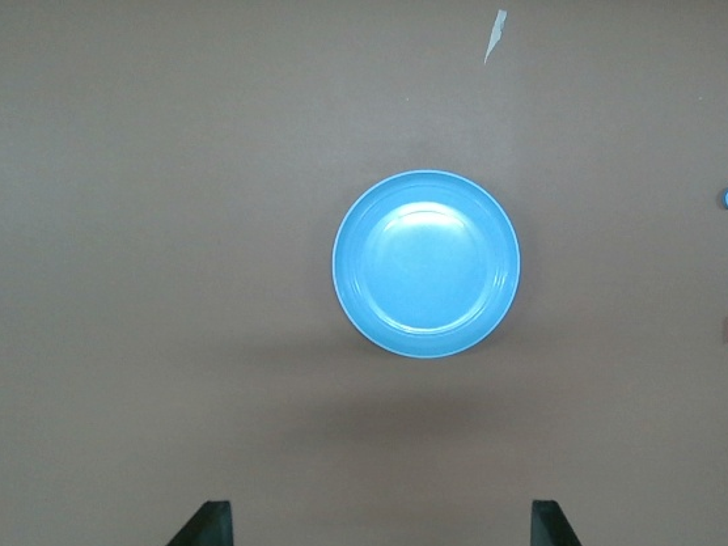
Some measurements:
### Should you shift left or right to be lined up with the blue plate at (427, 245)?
right

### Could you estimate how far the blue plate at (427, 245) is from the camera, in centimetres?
54.9 cm

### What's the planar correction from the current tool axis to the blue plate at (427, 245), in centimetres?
right 2.3 cm, up 10.8 cm

